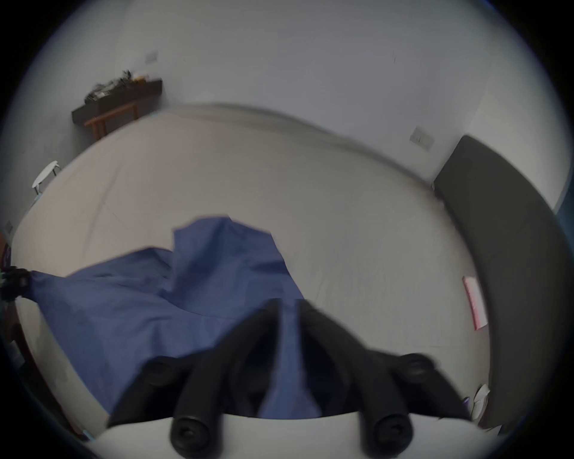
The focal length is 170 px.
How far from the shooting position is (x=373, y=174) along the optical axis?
2.207 ft

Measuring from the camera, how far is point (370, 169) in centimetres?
69.8

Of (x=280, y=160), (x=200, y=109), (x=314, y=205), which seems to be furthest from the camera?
(x=200, y=109)

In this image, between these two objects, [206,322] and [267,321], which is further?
[206,322]

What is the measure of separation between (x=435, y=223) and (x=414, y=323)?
55.7 centimetres

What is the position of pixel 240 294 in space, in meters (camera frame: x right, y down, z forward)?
(-0.066, 0.091, 0.224)

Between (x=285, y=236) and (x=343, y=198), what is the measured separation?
0.792ft

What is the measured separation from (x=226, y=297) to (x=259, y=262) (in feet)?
0.249

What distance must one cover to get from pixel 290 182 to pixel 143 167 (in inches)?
17.71

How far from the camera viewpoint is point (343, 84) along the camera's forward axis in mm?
706

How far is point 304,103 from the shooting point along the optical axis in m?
0.849

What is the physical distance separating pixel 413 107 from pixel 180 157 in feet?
4.045

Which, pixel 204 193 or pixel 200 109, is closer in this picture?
pixel 204 193

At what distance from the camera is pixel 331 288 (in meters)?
0.277

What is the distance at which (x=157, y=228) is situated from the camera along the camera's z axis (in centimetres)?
26.6

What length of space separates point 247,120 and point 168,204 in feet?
2.326

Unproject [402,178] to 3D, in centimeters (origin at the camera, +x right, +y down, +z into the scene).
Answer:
(65.8, -29.2, 79.1)

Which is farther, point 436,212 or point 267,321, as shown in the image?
point 436,212

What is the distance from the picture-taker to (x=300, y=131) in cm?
81.9

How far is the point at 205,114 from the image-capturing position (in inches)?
30.22

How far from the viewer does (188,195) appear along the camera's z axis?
13.37 inches

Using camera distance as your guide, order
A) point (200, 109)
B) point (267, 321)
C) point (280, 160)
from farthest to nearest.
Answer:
point (200, 109) > point (280, 160) > point (267, 321)

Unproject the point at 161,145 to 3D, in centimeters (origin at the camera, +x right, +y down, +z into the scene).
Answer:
(-45.9, -30.9, 46.4)
